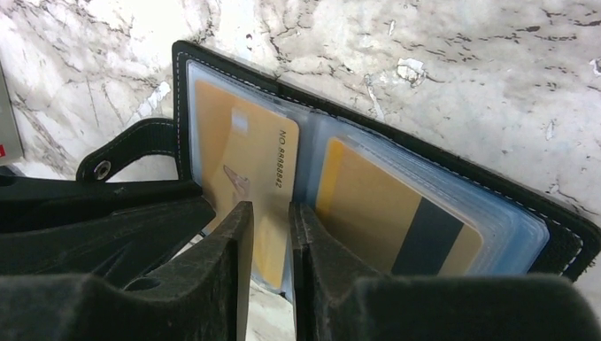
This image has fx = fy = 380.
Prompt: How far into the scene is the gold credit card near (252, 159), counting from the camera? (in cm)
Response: approximately 15.2 centimetres

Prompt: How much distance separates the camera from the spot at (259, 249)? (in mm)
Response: approximately 172 millimetres

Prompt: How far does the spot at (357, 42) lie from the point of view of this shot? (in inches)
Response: approximately 4.5 inches

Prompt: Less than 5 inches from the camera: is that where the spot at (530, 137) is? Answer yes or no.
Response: yes

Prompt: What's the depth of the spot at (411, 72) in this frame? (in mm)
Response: approximately 109 millimetres

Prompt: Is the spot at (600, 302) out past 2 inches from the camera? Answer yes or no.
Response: yes

